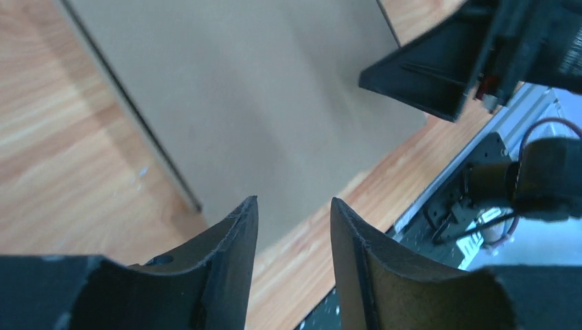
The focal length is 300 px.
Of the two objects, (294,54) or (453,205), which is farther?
(453,205)

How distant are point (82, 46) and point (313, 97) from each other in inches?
8.22

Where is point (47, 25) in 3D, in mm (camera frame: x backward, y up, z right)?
(-232, 113, -196)

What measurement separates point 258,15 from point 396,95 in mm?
165

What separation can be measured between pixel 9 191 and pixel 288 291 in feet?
0.81

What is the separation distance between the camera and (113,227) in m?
0.24

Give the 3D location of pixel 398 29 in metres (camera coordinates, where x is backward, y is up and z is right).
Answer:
(-0.396, 0.185, 0.137)

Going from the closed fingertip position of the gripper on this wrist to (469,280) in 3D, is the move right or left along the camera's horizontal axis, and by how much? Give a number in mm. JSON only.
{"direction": "right", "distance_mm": 22}

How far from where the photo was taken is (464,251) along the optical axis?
16.33 inches

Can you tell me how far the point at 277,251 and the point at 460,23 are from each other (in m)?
0.24

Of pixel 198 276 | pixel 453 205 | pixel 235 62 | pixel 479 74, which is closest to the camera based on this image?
pixel 198 276

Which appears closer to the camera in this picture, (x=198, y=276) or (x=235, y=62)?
(x=198, y=276)

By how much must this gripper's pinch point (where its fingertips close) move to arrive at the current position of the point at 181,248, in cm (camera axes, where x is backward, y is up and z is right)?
(6.6, -0.5, -3.1)

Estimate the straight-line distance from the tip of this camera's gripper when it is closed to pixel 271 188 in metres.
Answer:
0.14

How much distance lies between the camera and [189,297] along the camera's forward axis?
5.1 centimetres

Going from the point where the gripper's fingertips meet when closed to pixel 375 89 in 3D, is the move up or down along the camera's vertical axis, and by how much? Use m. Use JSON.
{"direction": "up", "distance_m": 0.078}

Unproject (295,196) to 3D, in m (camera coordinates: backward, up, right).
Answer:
(-0.304, -0.029, -0.001)

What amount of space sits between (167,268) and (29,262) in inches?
1.32

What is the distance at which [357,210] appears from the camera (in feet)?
1.14

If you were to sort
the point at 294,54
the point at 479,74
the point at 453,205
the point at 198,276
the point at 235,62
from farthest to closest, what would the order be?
the point at 453,205, the point at 294,54, the point at 235,62, the point at 479,74, the point at 198,276

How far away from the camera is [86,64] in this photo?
9.49 inches

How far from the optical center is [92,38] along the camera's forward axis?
232 millimetres

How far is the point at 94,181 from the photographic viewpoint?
238mm

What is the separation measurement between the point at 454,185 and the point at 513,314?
42.6 cm

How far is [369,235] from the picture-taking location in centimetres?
9.6

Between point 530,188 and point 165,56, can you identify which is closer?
point 165,56

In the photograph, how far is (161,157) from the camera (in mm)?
251
